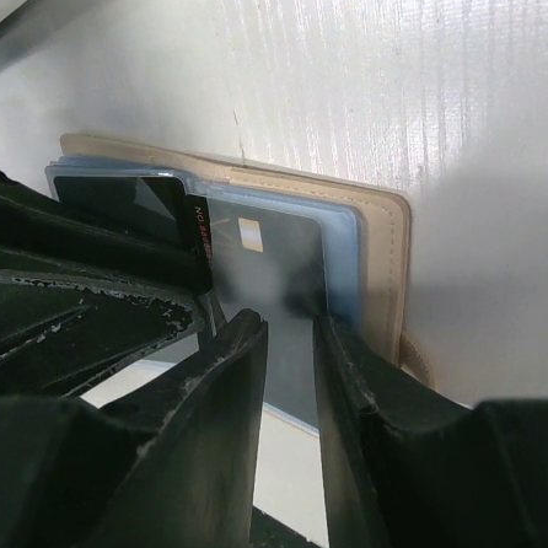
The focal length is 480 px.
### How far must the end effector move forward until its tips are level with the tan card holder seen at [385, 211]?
0.8cm.

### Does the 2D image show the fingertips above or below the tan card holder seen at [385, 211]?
Below.

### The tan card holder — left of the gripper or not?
No.

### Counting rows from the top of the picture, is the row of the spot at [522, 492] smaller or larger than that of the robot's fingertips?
Larger.

